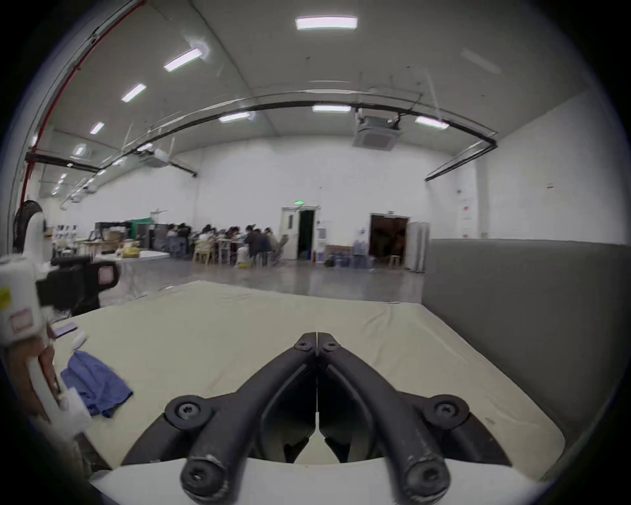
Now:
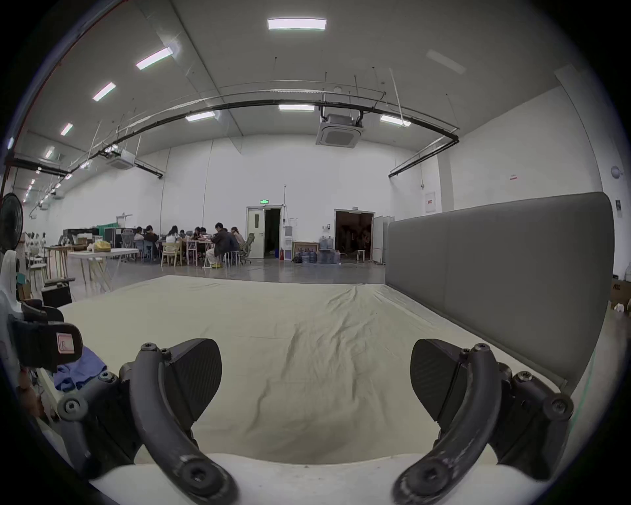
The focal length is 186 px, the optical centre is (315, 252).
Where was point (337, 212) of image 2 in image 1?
[372, 216]
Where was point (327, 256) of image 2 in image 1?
[360, 260]
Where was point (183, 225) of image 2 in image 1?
[217, 223]
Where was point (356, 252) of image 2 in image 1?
[389, 257]
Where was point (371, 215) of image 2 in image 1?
[406, 220]
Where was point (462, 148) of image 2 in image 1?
[500, 152]
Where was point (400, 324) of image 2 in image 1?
[436, 358]
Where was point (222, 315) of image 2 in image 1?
[253, 335]
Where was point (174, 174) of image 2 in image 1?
[209, 172]
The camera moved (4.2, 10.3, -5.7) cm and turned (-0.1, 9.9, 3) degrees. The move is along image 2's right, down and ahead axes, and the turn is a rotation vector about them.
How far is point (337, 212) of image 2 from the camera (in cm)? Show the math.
Match in image 1: (372, 216)
Lens distortion: small
With the camera's turn undone = (372, 216) rotated by (0.1, -9.9, -3) degrees = (336, 215)
Shift in y = 215 − 212 = 3 px, too small to triangulate
Depth by eye ≈ 753.4 cm
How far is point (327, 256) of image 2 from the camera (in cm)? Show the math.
Match in image 1: (360, 260)
Lens distortion: small
With the camera's turn undone = (360, 260) rotated by (0.1, -9.9, -3) degrees = (327, 258)
Shift in y = 258 − 256 = 2 px, too small to triangulate
Depth by eye ≈ 659.6 cm
